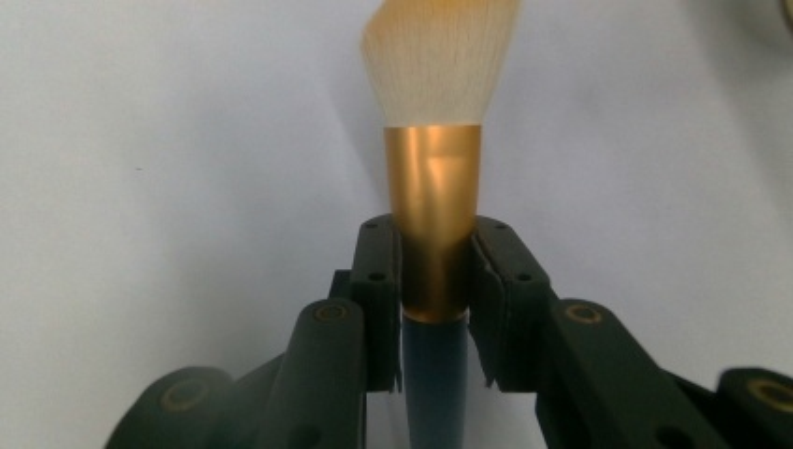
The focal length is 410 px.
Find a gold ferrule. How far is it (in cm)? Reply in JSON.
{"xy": [431, 152], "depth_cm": 7.4}
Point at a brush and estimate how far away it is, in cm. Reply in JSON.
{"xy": [436, 42], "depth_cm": 6.9}
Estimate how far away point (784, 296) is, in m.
0.131
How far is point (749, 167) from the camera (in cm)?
12.9
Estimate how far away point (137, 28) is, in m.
0.125
